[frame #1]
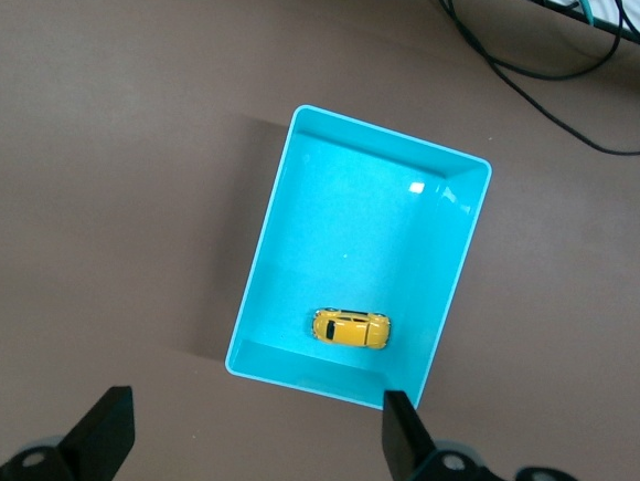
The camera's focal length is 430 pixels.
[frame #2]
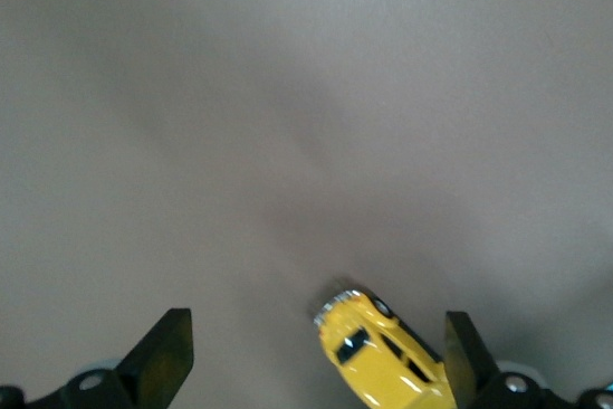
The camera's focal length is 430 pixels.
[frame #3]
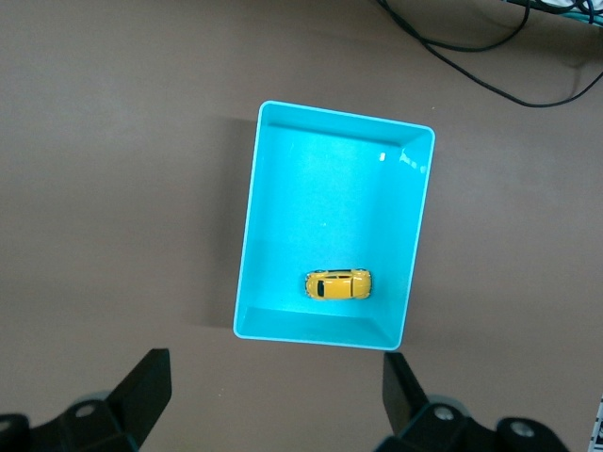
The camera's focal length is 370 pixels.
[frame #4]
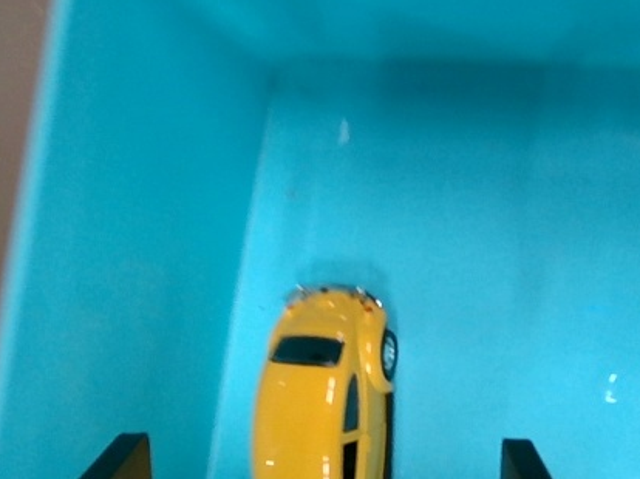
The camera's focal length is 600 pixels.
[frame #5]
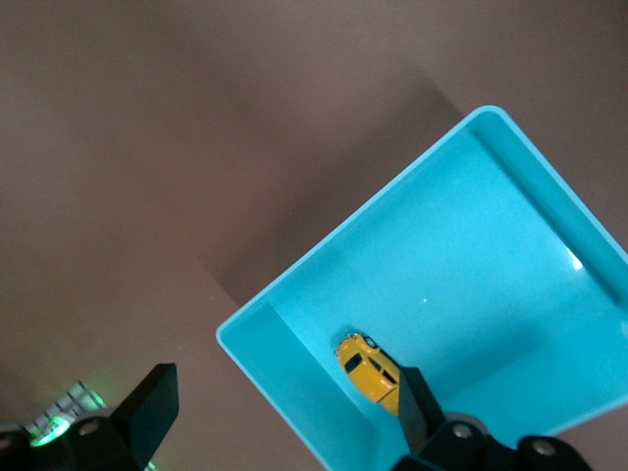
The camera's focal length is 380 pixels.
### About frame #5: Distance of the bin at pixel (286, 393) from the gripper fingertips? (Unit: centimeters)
Around 25.0 centimetres

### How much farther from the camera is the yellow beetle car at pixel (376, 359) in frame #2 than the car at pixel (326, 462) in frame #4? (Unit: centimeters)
5.6 centimetres

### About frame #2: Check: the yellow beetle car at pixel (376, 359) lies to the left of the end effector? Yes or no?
No

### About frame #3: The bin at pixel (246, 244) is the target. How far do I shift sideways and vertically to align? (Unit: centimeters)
Left 6.2 centimetres, then up 0.1 centimetres

